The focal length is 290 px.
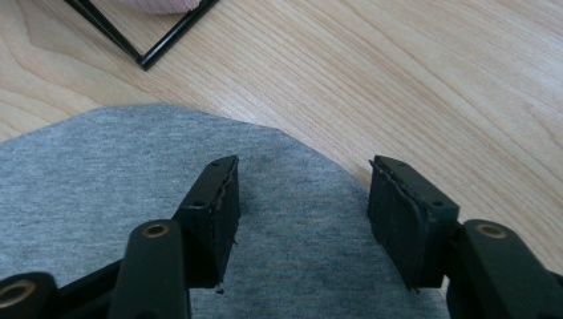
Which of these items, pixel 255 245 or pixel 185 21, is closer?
pixel 255 245

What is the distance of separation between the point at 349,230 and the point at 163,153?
77 millimetres

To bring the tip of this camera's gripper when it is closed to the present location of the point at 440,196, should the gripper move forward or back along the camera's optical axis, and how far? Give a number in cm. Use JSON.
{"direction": "back", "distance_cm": 4.3}

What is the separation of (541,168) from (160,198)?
0.150 m

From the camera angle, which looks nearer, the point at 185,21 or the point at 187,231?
the point at 187,231

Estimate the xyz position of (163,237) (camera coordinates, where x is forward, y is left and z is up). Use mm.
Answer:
(63, 25, -17)

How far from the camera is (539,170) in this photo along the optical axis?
0.114m

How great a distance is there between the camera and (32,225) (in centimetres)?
10.9

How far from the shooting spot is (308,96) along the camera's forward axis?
0.121 metres

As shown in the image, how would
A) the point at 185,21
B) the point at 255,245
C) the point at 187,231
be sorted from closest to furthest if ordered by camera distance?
the point at 187,231
the point at 255,245
the point at 185,21

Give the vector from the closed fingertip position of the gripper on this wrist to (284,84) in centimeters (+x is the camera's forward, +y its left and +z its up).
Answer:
(1.0, 0.7, 4.0)

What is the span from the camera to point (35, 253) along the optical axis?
4.22 inches

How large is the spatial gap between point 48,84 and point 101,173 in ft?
0.168

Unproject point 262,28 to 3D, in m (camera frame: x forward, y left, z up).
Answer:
(0.128, 0.008, 0.059)

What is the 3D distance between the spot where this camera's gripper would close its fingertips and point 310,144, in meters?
0.016

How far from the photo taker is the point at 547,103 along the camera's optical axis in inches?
4.68

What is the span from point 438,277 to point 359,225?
3.6 centimetres

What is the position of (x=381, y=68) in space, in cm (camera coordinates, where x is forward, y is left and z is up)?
(12.3, -4.4, 3.9)

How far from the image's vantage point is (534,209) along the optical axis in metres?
0.111

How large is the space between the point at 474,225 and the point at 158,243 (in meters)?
0.070

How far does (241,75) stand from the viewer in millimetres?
124

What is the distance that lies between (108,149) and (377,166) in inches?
3.99

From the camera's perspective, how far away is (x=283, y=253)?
10.5 centimetres

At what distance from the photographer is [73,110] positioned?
4.81 inches

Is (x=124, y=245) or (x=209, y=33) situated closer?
(x=124, y=245)

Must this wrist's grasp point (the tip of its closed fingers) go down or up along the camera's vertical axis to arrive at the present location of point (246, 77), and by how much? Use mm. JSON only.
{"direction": "up", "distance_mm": 44}

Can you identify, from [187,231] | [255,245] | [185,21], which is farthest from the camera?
[185,21]
